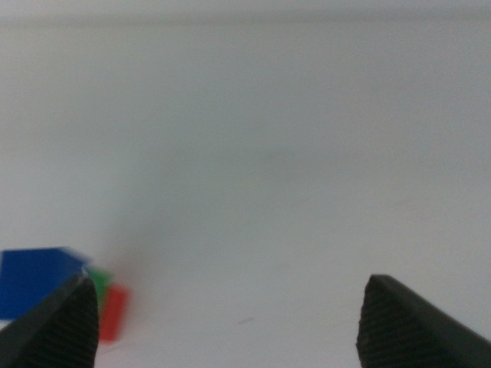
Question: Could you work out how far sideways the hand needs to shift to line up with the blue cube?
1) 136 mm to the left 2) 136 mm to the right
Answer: 1

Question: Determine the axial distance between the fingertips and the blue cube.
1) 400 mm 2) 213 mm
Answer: 2

